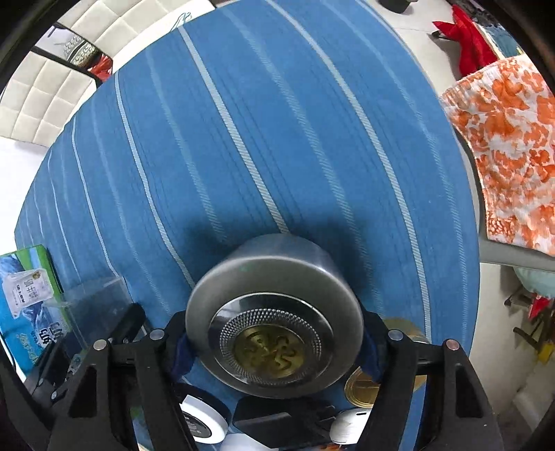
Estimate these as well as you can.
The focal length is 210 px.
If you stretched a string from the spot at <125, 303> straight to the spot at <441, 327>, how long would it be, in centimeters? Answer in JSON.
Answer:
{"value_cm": 23.3}
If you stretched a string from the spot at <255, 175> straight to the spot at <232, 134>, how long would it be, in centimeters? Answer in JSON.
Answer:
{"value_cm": 2.7}
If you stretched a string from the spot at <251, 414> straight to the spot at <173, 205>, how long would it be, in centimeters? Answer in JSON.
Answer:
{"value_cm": 15.2}
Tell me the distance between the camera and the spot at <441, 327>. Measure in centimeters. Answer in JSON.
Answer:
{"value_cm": 11.0}
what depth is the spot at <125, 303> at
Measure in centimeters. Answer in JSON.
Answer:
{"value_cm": 12.4}
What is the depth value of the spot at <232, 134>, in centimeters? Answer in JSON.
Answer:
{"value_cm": 10.3}
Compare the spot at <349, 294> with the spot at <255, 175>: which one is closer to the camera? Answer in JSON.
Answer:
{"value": "spot at <349, 294>"}
